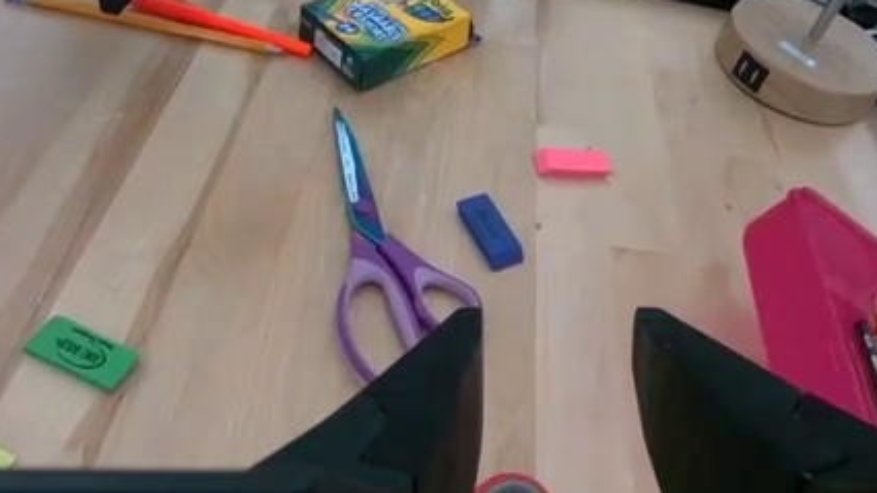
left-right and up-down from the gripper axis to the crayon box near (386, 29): left by 8.3 cm, then up by 1.7 cm
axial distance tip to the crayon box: 37.9 cm
